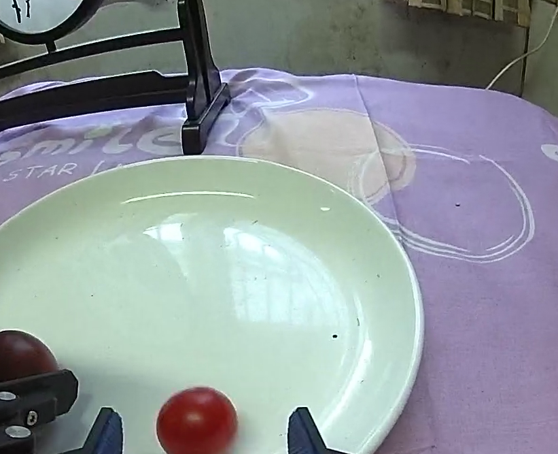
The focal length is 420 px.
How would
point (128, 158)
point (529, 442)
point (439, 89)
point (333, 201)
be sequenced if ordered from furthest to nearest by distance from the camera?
point (439, 89) → point (128, 158) → point (333, 201) → point (529, 442)

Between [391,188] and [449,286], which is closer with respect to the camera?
[449,286]

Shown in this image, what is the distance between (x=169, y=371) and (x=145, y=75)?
1.133ft

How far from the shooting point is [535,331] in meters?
0.198

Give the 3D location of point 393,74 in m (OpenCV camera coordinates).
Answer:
(0.299, -0.393, 0.995)

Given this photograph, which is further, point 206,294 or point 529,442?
point 206,294

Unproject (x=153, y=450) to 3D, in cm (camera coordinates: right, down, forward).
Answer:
(-4.9, 9.0, 14.7)

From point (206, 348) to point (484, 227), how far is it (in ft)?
0.672

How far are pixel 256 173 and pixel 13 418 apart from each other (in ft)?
0.712

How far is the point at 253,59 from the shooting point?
1.011 meters

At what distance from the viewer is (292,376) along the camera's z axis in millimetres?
181

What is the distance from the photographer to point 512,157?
0.350 m

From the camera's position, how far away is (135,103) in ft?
1.410

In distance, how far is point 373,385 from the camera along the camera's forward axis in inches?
6.32

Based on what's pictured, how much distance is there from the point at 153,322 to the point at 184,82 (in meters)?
0.298

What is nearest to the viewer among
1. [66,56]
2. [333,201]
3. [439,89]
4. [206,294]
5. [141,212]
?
[206,294]

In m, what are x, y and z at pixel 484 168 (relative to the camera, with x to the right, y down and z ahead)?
(0.180, -0.058, 0.333)

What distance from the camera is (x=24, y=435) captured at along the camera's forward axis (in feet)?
0.270

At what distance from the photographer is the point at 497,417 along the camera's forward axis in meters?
0.160

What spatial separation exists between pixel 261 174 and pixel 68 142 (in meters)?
0.261

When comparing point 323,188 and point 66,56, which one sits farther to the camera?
point 66,56

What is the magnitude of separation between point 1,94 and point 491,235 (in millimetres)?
1361

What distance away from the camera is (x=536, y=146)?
0.375 m
